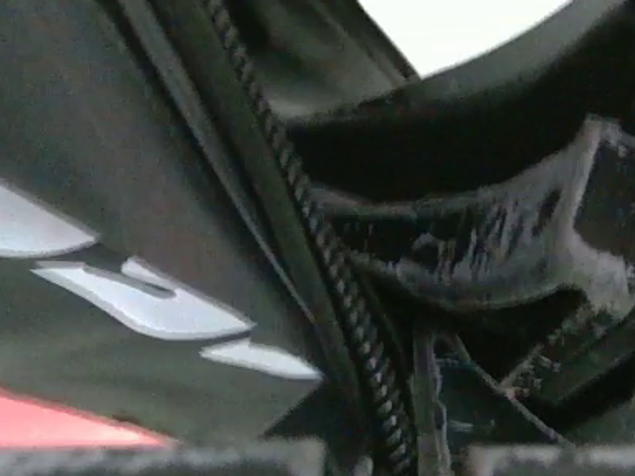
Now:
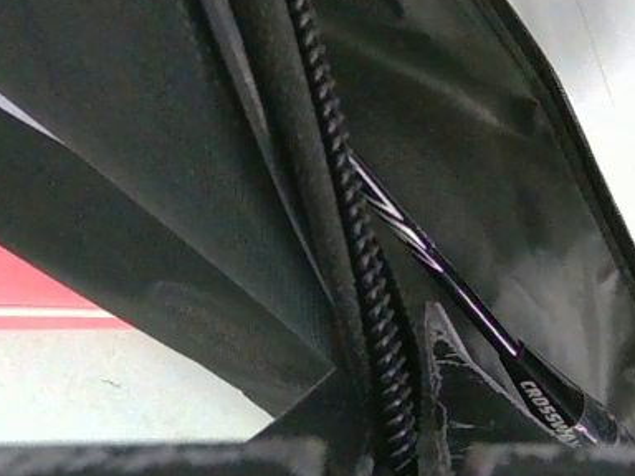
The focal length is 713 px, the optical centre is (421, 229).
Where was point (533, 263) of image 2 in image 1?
hidden
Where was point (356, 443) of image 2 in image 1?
on the gripper
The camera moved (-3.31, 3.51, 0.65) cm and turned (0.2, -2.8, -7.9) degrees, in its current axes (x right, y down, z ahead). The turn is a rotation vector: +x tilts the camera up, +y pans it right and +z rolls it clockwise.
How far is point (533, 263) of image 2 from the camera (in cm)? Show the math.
Same point in image 1: hidden, so can't triangulate
Depth: about 30.2 cm
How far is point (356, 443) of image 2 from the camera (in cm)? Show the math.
Same point in image 1: it moves with the camera, so can't triangulate
Depth: about 7.7 cm
